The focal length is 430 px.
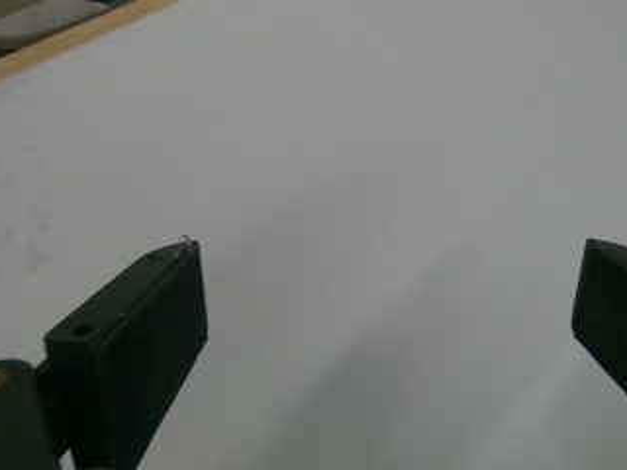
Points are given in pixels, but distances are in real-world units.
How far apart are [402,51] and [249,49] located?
10.2 centimetres

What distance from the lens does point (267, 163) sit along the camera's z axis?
0.219 meters

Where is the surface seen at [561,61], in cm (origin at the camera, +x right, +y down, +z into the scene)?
(14.1, -9.9, 23.1)

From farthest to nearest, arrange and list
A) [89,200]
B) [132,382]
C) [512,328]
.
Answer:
[89,200] → [512,328] → [132,382]

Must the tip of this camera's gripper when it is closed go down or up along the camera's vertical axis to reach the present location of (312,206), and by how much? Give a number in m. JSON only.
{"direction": "up", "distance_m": 0.021}

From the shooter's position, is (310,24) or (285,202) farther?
(310,24)

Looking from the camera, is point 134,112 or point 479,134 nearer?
point 479,134

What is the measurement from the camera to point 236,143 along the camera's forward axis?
23.2cm

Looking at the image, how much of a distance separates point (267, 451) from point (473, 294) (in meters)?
0.090

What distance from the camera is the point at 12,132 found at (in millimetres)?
270

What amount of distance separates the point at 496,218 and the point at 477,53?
0.411ft

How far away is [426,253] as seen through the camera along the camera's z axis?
0.561 feet

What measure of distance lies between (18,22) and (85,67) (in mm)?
1589

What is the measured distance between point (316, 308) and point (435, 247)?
55 millimetres

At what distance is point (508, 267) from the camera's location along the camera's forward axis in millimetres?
161

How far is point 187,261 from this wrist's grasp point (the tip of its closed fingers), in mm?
50

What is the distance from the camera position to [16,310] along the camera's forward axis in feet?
0.617

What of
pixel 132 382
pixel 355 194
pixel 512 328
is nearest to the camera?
pixel 132 382

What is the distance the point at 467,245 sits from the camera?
0.557 feet

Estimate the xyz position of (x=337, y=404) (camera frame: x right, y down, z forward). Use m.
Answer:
(0.008, 0.057, 0.142)

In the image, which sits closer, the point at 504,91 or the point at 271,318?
the point at 271,318

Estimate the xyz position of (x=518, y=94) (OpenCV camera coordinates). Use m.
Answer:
(0.110, -0.075, 0.220)

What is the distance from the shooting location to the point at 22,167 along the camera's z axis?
24.7 centimetres

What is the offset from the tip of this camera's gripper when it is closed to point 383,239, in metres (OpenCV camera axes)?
(0.012, -0.005, 0.066)

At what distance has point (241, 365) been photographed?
15.6 cm

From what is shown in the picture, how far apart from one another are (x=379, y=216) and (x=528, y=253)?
0.206 ft

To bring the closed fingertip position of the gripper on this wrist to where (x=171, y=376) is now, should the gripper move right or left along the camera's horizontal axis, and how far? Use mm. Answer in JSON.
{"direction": "left", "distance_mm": 44}
